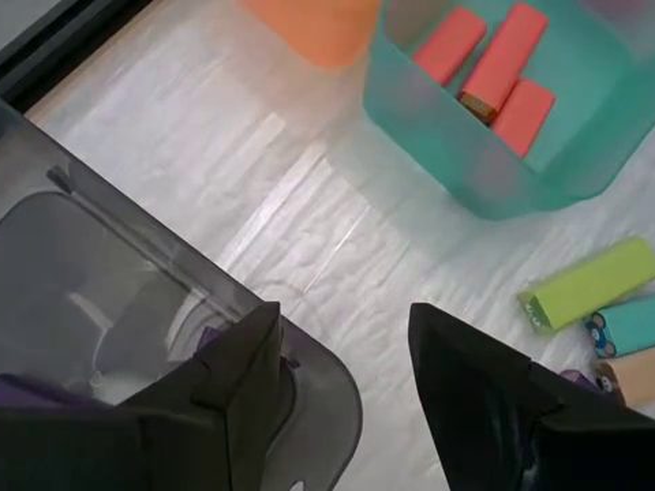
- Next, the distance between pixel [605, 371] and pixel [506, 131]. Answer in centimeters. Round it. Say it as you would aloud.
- Fourteen centimetres
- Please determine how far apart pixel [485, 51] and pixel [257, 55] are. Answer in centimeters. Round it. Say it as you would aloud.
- Thirteen centimetres
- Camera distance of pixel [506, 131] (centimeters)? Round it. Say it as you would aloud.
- Twenty-six centimetres
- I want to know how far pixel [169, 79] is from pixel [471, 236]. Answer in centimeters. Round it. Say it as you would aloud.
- Nineteen centimetres
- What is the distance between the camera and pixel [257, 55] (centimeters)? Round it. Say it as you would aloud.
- Twenty-six centimetres
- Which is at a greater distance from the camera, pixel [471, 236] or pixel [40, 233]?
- Pixel [471, 236]
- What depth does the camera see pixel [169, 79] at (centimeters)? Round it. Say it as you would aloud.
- Twenty-five centimetres
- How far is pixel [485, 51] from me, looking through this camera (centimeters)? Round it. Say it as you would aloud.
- Twenty-seven centimetres
